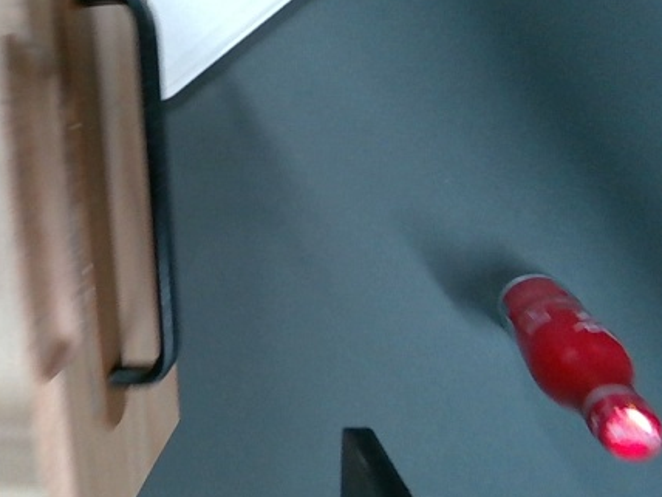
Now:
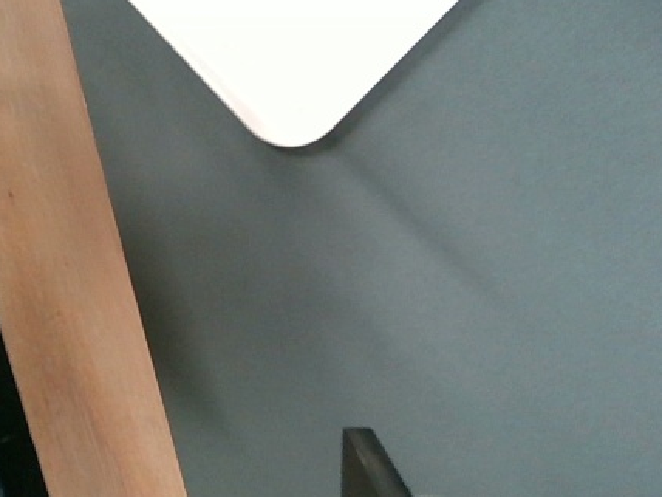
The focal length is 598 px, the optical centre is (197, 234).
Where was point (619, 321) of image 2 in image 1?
[330, 242]
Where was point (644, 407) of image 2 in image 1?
[338, 299]
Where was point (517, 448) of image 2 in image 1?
[266, 326]
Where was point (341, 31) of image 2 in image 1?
[188, 31]
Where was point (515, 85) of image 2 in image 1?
[288, 86]
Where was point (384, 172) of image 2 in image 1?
[204, 130]
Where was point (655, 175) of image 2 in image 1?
[356, 153]
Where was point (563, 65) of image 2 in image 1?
[315, 78]
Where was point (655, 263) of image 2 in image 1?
[351, 207]
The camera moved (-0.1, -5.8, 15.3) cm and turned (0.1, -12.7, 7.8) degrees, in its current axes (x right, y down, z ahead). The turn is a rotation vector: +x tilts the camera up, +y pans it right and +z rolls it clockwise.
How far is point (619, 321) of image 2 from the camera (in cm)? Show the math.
Match in image 1: (330, 242)
Lens distortion: small
With the camera's turn undone = (330, 242) rotated by (-0.1, 12.7, -7.8) degrees = (478, 215)
Disparity in x = 478 - 619 = -141 px
Pixels from centre = 478 - 197 = 281 px
Depth = (focal length * move right - pixels from centre * move ahead) / disparity = (598 * (-0.1) - 281 * 15.3) / (-141) = (-59.8 - 4299.3) / (-141) = -4359.1 / (-141) = 30.9 cm
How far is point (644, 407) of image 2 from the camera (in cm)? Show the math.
Match in image 1: (338, 299)
Lens distortion: small
With the camera's turn undone = (338, 299) rotated by (-0.1, 12.7, -7.8) degrees = (496, 275)
Disparity in x = 496 - 644 = -148 px
Pixels from centre = 496 - 197 = 299 px
Depth = (focal length * move right - pixels from centre * move ahead) / disparity = (598 * (-0.1) - 299 * 15.3) / (-148) = (-59.8 - 4574.7) / (-148) = -4634.5 / (-148) = 31.3 cm
